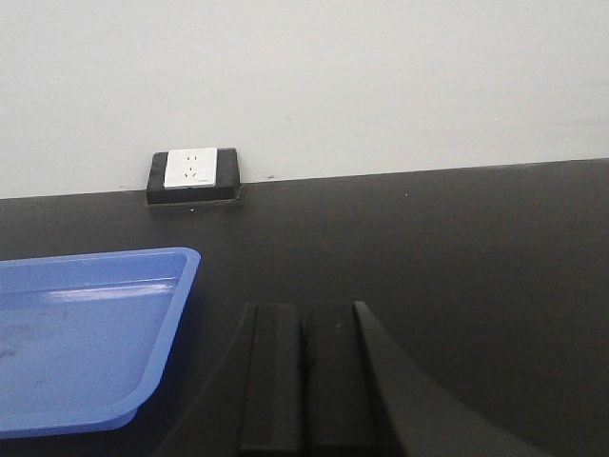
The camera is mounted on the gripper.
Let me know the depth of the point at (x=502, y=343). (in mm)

approximately 396 mm

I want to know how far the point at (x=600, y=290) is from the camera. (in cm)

approximately 45.9 cm

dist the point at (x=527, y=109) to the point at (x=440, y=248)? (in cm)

approximately 42.6 cm

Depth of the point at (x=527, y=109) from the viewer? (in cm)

approximately 83.9 cm

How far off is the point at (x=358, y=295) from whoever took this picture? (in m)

approximately 0.480 m

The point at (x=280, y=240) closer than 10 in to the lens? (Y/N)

N

